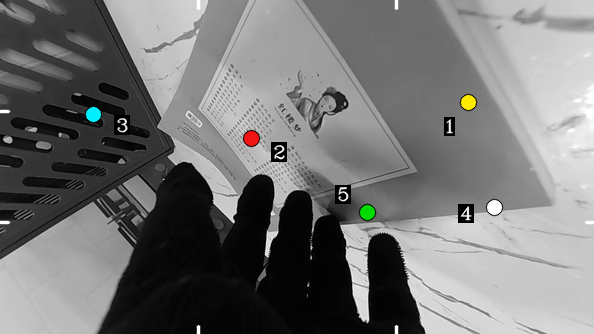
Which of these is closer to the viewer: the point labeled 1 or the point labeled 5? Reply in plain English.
The nearer one is the point labeled 1.
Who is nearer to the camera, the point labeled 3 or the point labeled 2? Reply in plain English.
The closer one is the point labeled 2.
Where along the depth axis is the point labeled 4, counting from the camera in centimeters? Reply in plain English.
Its depth is about 10.5 cm.
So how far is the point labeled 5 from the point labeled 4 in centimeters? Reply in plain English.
roughly 6.5 cm
